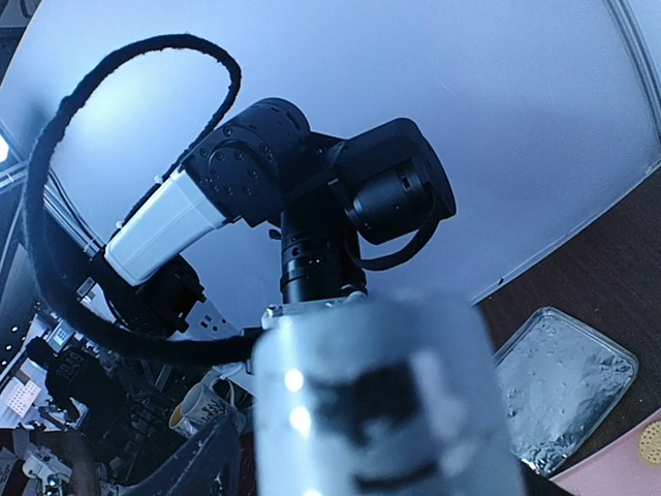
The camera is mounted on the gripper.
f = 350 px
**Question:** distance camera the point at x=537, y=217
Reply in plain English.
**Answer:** Estimated at 54.3 centimeters.

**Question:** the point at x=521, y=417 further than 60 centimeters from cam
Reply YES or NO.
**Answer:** NO

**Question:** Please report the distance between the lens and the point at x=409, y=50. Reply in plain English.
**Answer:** That's 42.9 centimeters.

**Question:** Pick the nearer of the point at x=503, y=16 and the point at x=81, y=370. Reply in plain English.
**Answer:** It looks like the point at x=503, y=16 is nearer.

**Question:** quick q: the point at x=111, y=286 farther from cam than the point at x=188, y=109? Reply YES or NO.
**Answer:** NO

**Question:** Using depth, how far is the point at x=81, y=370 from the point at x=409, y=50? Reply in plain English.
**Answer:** It comes to 327.5 centimeters.

